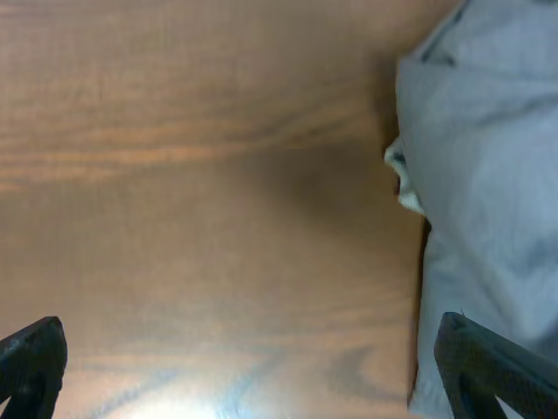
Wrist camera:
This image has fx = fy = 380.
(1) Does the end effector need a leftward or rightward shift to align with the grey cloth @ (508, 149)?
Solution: I'd say right.
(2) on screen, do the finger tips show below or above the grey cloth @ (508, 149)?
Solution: In the image, the finger tips are below the grey cloth @ (508, 149).
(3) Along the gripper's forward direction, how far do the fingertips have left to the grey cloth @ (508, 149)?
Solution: 0.155 meters.
